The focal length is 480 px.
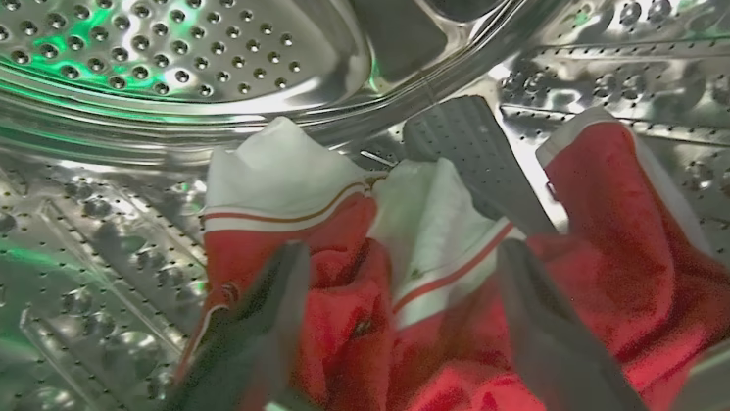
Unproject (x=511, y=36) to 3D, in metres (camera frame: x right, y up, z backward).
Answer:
(0.112, 0.129, -0.364)

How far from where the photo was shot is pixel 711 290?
0.15m

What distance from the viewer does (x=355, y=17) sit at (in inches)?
14.11

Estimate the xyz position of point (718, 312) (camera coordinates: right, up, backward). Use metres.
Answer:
(0.112, -0.034, -0.139)

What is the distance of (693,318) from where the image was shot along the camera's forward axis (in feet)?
0.46

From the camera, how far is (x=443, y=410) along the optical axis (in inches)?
5.79

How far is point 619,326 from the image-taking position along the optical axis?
14.5cm

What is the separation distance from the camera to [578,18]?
333mm

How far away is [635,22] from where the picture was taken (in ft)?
0.99

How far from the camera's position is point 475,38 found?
1.232 ft

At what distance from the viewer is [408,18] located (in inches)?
14.34
